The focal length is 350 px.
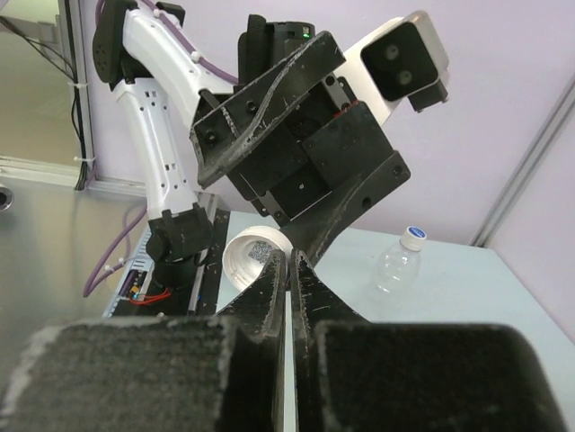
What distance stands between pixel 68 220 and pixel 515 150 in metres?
0.998

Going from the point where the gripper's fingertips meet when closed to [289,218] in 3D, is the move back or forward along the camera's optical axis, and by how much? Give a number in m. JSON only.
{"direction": "forward", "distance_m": 0.093}

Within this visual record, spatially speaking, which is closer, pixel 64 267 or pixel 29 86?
pixel 64 267

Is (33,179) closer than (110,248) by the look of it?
No

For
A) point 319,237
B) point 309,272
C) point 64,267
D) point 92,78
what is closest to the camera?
point 309,272

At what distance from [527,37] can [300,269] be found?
84.3 cm

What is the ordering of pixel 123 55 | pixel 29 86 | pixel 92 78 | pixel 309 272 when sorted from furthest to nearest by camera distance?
1. pixel 29 86
2. pixel 92 78
3. pixel 123 55
4. pixel 309 272

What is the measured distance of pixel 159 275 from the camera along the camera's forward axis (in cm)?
55.7

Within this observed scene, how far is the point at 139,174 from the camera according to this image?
822mm

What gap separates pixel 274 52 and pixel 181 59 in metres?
0.156

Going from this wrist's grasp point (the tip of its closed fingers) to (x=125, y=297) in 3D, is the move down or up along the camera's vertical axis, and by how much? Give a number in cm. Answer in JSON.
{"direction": "down", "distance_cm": 10.7}

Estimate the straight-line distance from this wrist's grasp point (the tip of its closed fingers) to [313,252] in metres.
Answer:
0.033

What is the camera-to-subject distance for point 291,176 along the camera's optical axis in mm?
237

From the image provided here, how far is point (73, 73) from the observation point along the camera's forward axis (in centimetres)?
67.5

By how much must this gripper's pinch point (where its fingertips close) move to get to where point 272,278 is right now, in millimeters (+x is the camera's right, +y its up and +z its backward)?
(-5, -2, 41)

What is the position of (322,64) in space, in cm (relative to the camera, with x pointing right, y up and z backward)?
(1.8, 8.8, -20.1)

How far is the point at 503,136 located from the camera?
814mm

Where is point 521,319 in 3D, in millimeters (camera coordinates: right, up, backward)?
(475, -208, -717)

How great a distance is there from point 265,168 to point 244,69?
11.5 centimetres

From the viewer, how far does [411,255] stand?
502mm

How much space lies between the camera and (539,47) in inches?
28.03

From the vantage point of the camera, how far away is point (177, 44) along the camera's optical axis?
39.9 centimetres

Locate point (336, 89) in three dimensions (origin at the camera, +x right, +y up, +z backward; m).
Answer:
(0.030, 0.084, -0.231)

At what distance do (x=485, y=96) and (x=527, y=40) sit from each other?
0.406 ft

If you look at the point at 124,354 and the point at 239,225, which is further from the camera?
the point at 239,225

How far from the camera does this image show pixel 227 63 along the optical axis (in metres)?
0.695

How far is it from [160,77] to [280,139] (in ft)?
0.840
